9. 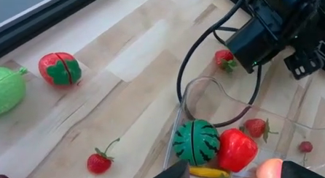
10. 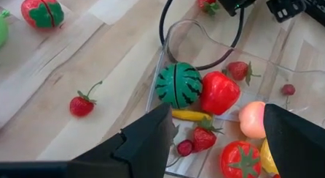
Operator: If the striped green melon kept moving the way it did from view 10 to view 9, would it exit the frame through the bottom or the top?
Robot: the bottom
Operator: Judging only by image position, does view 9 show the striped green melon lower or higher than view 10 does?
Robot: lower
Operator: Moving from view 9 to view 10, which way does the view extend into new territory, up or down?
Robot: down
